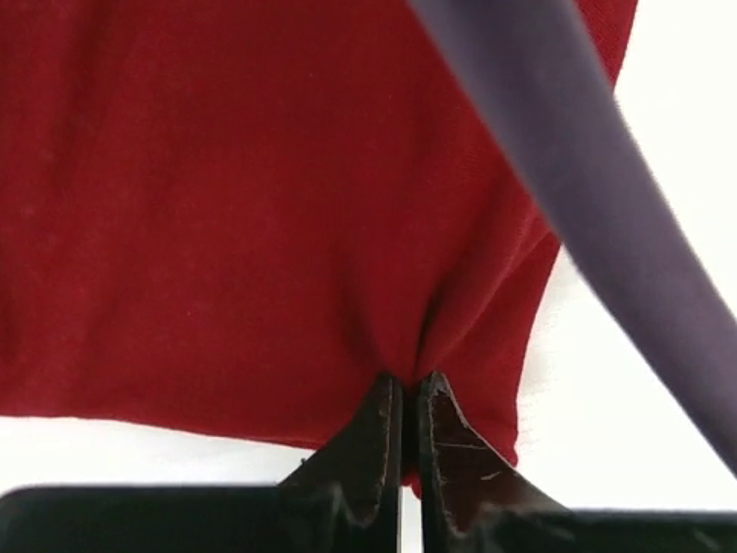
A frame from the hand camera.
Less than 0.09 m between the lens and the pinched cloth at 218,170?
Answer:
no
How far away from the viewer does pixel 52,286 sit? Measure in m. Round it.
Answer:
~0.16 m
